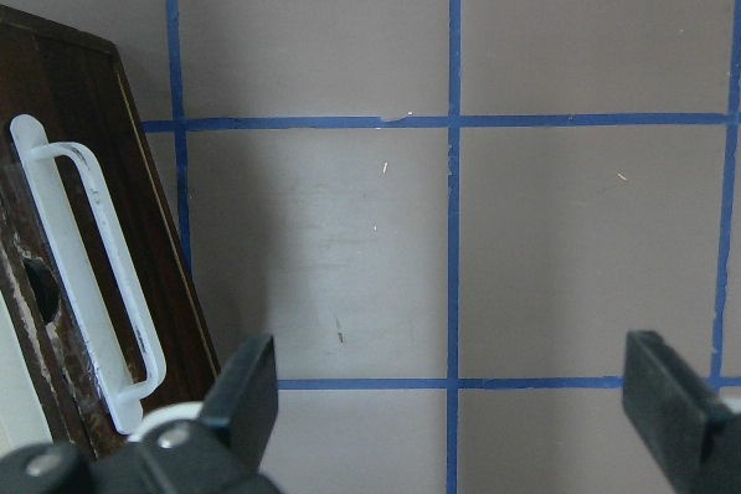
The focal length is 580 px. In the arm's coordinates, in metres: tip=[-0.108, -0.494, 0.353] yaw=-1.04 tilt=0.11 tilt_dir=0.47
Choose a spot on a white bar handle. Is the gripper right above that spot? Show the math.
White bar handle: pixel (122, 394)
Going straight down, the gripper lands at: (427, 213)
Offset right in the picture ≈ -0.191 m
Offset up in the picture ≈ -0.093 m
Picture right, in the arm's axes = (cos(yaw), sin(yaw)) = (cos(-1.04), sin(-1.04)) = (0.506, -0.862)
Picture up, in the arm's axes = (-sin(yaw), cos(yaw)) = (0.862, 0.506)
Move = offset right × picture right + offset up × picture up = -0.191 × (0.506, -0.862) + (-0.093) × (0.862, 0.506) = (-0.177, 0.118) m
Goal = tip + move = (-0.108, -0.494) + (-0.177, 0.118) = (-0.285, -0.376) m
Length of the move = √((-0.177)² + 0.118²) = 0.213 m
Lined up (within 0.02 m)? 0.213 ≥ 0.02, so no
